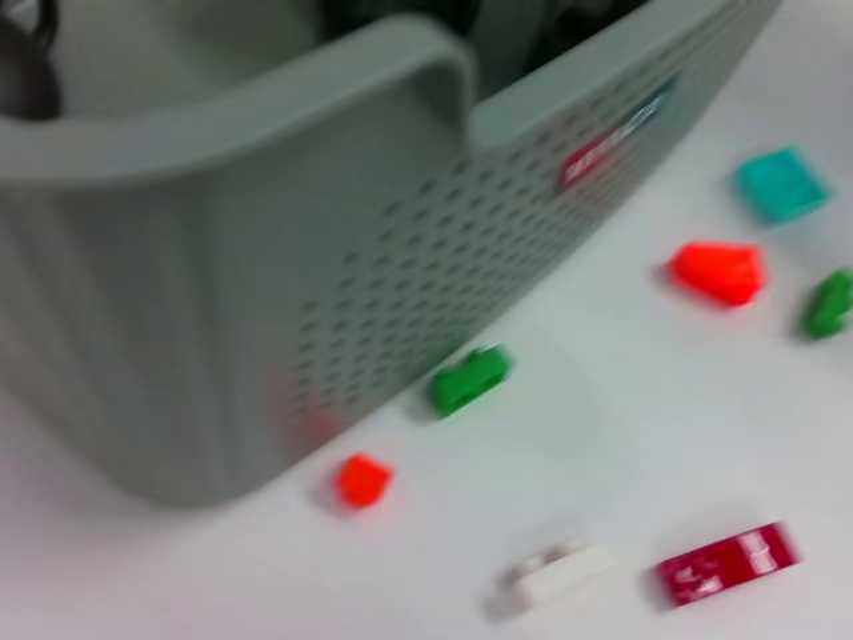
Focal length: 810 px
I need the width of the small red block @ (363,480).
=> 16mm
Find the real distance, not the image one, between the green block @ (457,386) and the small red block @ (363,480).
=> 50mm
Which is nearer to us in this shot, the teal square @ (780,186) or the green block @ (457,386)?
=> the green block
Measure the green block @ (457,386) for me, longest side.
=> 33mm
